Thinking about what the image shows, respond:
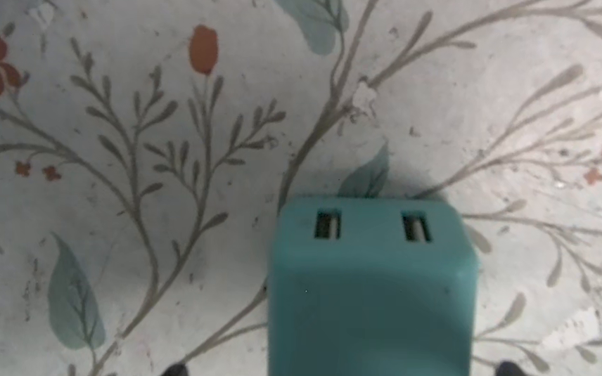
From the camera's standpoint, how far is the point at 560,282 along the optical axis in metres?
0.114

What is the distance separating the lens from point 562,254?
11.1 centimetres

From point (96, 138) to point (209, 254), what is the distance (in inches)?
1.43

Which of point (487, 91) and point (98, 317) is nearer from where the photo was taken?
point (487, 91)

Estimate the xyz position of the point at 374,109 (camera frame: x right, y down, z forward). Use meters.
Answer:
(0.016, -0.016, 0.101)

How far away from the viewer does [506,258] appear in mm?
113

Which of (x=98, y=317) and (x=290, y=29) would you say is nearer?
(x=290, y=29)

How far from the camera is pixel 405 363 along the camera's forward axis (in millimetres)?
89

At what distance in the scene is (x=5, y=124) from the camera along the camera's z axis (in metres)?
0.112

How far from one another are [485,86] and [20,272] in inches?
4.72

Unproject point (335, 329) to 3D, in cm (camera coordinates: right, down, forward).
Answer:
(0.7, 2.3, 8.9)

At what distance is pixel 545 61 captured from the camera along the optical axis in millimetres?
92

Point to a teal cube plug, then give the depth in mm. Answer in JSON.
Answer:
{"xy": [370, 320], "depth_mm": 88}

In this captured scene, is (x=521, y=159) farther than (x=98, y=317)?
No

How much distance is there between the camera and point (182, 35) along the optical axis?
3.89 inches

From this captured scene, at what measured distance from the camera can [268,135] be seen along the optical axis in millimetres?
106

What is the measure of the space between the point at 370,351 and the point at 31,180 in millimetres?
85
